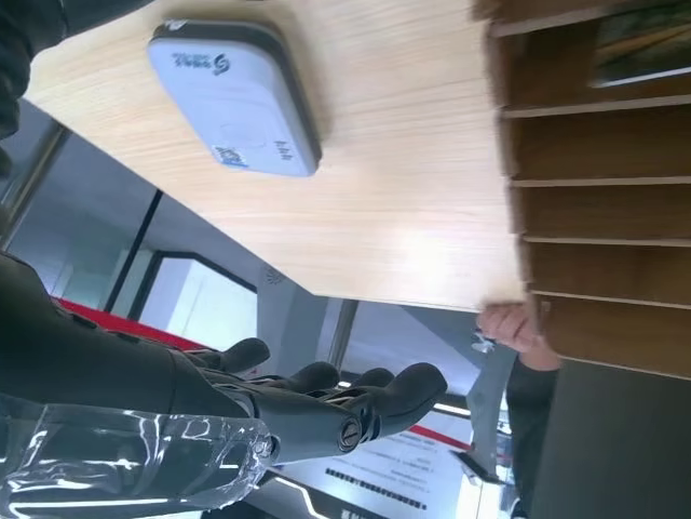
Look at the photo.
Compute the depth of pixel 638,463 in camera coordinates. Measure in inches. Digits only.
9.1
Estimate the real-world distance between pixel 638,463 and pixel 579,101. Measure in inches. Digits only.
7.4
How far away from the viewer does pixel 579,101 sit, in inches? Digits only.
5.3
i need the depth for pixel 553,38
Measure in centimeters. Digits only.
15.0
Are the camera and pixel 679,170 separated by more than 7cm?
yes
